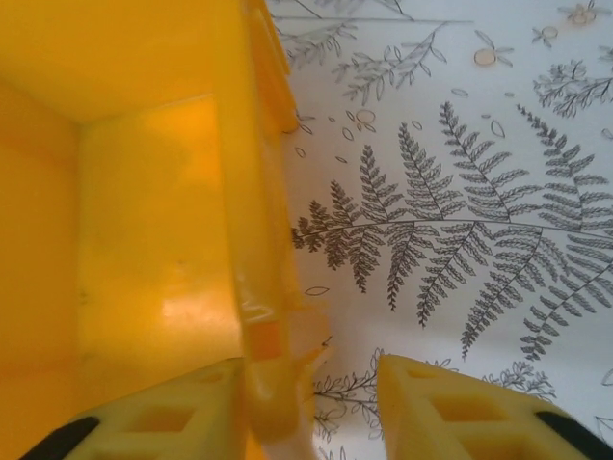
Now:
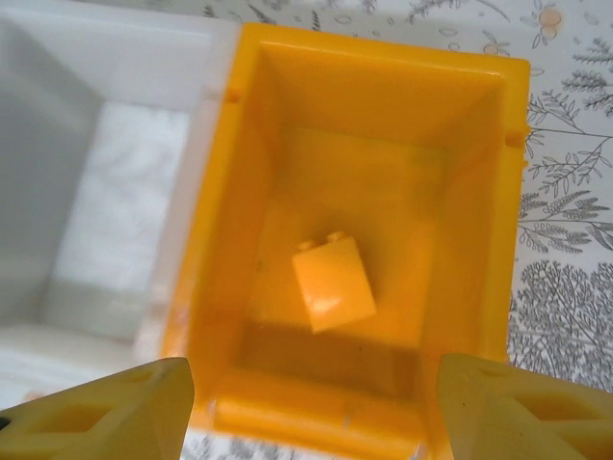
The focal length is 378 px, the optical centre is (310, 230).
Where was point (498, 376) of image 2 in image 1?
on the gripper
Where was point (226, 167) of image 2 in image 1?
out of view
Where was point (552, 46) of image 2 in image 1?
out of view
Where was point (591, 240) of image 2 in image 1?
out of view
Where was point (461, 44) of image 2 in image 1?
out of view
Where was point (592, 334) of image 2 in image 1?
out of view
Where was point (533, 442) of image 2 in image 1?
on the gripper
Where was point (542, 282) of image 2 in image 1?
out of view
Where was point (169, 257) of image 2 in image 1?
out of view
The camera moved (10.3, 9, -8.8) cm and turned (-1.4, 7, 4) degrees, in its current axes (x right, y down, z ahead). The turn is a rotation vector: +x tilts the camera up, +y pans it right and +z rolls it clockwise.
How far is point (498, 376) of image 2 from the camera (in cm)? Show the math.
Same point in image 1: it moves with the camera, so can't triangulate
Estimated depth: about 7.6 cm
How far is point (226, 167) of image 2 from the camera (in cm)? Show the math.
Same point in image 1: out of view, so can't triangulate
Estimated depth: about 14.7 cm
